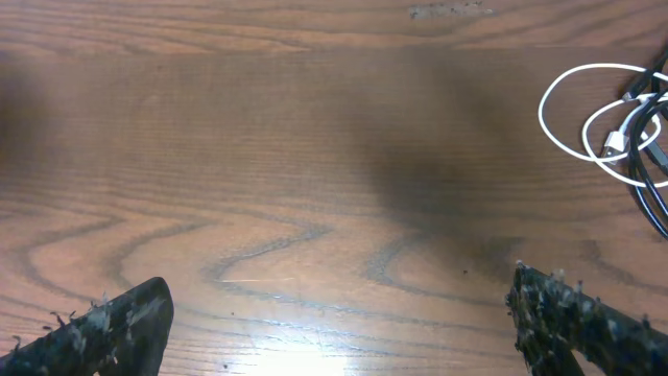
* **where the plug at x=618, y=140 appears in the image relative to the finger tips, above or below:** above
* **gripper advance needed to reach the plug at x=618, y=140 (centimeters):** 20.7
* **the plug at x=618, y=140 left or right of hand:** right
